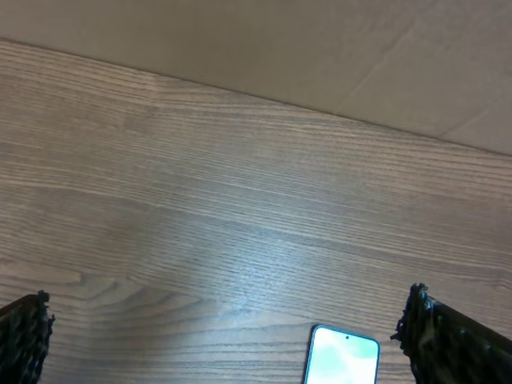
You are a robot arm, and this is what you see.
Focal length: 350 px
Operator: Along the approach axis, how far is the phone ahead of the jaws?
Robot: 18.6 centimetres
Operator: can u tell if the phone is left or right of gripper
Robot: right
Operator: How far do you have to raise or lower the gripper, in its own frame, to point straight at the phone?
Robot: 24.9 centimetres down
